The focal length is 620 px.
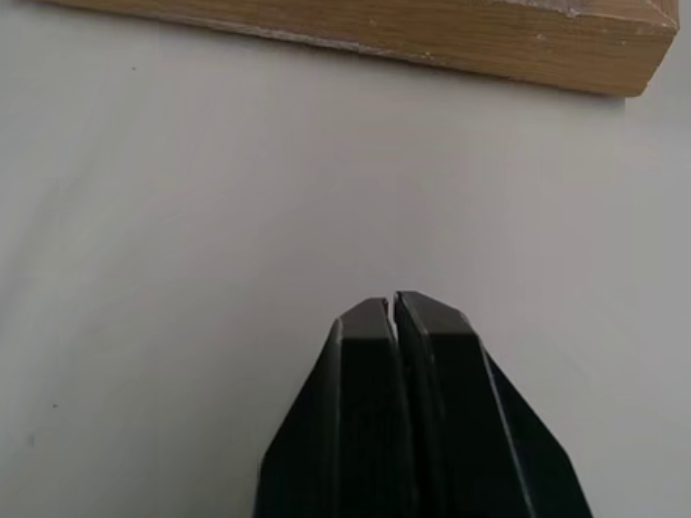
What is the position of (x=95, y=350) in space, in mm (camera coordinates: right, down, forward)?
(-46, 17, 113)

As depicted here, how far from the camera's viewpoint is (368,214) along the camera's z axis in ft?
0.406

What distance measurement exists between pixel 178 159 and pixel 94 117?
2.3 cm

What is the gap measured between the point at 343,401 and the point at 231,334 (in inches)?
1.99

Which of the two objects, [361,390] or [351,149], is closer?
[361,390]

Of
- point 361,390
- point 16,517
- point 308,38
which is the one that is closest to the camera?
point 361,390

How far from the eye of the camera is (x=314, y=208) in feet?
0.409

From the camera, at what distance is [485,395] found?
0.223ft

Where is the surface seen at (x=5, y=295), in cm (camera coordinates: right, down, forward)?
(-6.5, 0.7, 11.7)

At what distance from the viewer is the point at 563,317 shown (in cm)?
11.3

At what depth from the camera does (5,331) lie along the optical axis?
11.4 centimetres

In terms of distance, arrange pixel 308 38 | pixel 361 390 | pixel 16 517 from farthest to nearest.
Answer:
1. pixel 308 38
2. pixel 16 517
3. pixel 361 390

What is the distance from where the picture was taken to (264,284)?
0.117 m

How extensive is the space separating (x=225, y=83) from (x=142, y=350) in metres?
0.064

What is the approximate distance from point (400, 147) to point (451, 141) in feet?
0.037

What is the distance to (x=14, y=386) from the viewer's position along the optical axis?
0.361 ft

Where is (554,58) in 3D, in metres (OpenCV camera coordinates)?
(0.044, -0.043, 0.129)

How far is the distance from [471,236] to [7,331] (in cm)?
9.0

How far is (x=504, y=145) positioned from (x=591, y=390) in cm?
5.4

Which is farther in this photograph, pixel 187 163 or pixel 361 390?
pixel 187 163

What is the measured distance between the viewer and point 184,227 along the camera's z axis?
12.3cm

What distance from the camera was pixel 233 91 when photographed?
13.9cm

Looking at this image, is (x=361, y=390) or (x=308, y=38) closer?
(x=361, y=390)
